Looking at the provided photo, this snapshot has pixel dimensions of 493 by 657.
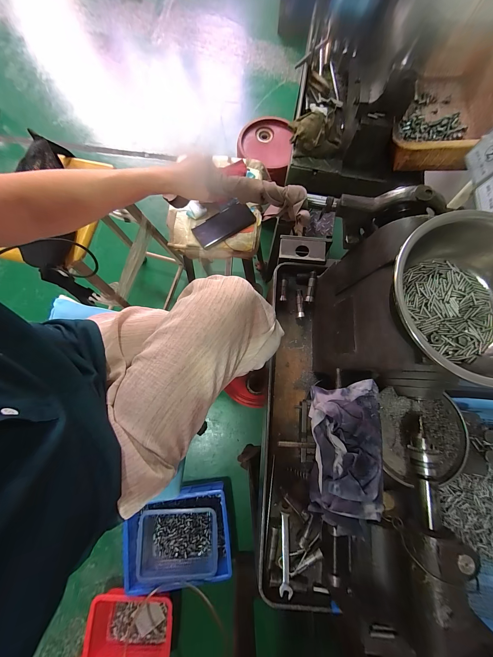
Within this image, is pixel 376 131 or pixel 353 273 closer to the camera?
pixel 353 273

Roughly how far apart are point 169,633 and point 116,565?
32.0 cm

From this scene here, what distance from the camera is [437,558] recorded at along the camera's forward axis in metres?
0.263

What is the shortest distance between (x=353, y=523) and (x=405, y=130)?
930mm

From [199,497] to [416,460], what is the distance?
1018 millimetres

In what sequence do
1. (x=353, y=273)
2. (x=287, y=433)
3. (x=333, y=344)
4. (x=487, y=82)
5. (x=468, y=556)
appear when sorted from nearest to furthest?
(x=468, y=556) < (x=353, y=273) < (x=333, y=344) < (x=287, y=433) < (x=487, y=82)

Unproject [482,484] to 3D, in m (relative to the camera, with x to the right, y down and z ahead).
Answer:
(0.446, 0.295, 0.444)

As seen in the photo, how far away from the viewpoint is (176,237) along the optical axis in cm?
63.1

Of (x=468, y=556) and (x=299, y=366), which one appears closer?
(x=468, y=556)

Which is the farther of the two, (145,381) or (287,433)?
(287,433)

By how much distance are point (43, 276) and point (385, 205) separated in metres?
0.695

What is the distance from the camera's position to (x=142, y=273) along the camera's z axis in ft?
4.340

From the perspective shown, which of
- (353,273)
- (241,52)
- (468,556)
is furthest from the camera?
(241,52)

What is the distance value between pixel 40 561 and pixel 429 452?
1.275 feet

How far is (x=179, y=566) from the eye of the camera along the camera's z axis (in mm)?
941

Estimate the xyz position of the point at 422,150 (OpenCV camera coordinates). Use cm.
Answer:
(41.6, -41.9, 55.2)

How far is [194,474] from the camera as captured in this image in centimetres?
109.1

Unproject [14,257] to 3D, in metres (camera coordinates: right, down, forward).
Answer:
(-0.568, -0.173, 0.581)

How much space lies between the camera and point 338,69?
74.4 centimetres

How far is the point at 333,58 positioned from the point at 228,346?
3.293 feet

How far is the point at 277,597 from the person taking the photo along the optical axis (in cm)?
43.4

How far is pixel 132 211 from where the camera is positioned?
31.54 inches

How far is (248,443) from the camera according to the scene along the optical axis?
111.5 centimetres
